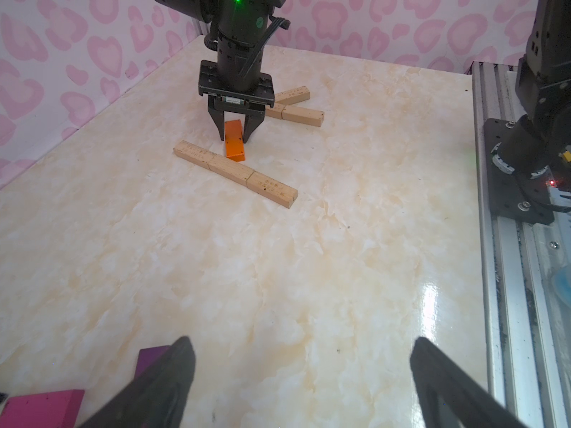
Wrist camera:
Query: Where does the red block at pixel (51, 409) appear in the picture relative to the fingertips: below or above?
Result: The red block at pixel (51, 409) appears below the fingertips in the picture.
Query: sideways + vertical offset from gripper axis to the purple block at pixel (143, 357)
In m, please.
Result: Shift 0.16 m to the left and 0.14 m down.
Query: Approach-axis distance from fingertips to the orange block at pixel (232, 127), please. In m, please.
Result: 0.38 m ahead.
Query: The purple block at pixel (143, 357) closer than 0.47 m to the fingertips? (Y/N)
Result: Y
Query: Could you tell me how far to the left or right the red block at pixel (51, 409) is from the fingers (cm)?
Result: It's 23 cm to the left.
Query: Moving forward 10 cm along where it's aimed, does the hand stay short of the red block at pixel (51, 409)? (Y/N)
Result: N
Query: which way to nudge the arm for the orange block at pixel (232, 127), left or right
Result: The orange block at pixel (232, 127)? left.
